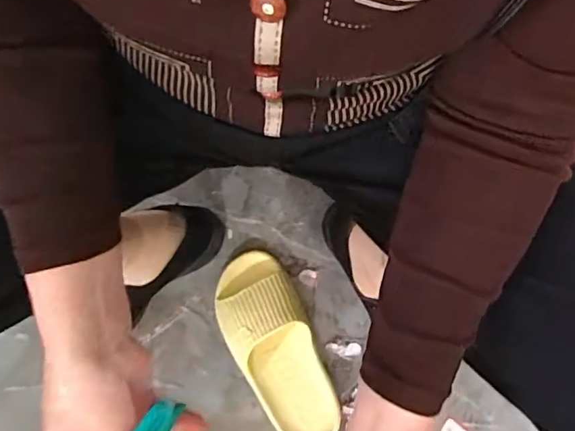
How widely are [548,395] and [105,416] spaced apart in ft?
0.95

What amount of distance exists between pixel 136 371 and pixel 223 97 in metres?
0.19

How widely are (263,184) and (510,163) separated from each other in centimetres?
44.9

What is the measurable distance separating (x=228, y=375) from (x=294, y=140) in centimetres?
39.7

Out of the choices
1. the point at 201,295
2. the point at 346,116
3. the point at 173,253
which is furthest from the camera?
the point at 201,295

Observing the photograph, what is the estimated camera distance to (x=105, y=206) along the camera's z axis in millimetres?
355

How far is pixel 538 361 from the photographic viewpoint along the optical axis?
14.41 inches

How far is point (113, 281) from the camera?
1.109 feet

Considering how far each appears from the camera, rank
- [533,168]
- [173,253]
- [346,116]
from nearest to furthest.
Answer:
[533,168] → [346,116] → [173,253]

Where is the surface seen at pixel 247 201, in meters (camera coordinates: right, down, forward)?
(-0.053, -0.018, 0.722)

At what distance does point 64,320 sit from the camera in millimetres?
313

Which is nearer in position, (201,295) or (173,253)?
(173,253)

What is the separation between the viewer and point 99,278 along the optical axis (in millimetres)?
329

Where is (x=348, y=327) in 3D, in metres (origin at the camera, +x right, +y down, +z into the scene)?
(0.081, 0.148, 0.679)

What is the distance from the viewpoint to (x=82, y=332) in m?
0.31

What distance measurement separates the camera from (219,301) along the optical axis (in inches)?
26.34

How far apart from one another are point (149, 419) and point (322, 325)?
38.8 centimetres

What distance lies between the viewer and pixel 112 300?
1.094ft

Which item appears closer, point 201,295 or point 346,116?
point 346,116

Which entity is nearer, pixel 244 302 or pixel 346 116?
pixel 346 116

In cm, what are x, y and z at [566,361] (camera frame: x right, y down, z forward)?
(19.5, 10.2, 35.2)

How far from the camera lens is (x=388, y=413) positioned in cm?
30.7

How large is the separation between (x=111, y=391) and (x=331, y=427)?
0.40m
